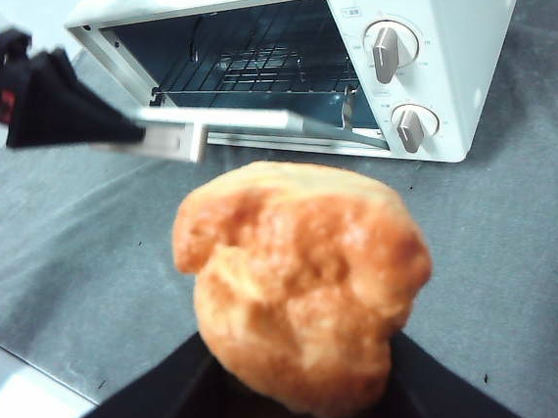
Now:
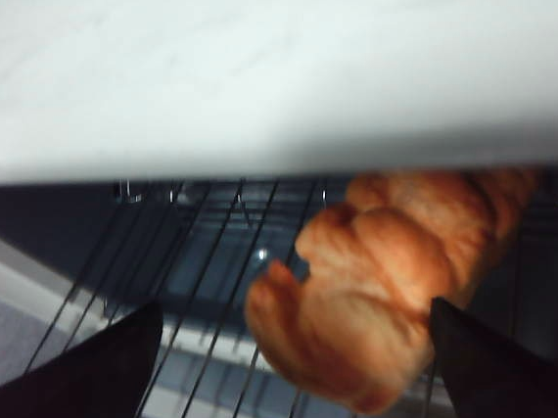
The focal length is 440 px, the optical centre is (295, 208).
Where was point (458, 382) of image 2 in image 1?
on the gripper
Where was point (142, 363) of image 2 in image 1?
on the gripper
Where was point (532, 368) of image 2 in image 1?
on the gripper
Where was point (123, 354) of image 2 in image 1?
on the gripper
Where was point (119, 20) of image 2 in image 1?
out of view
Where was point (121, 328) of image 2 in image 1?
on the gripper
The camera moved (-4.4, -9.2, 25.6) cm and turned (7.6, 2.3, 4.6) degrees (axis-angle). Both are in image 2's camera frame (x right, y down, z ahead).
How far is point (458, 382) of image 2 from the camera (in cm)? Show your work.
Same point in image 1: it moves with the camera, so can't triangulate
Depth: about 10.5 cm
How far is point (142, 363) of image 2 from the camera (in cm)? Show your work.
Same point in image 1: it moves with the camera, so can't triangulate
Depth: about 10.8 cm
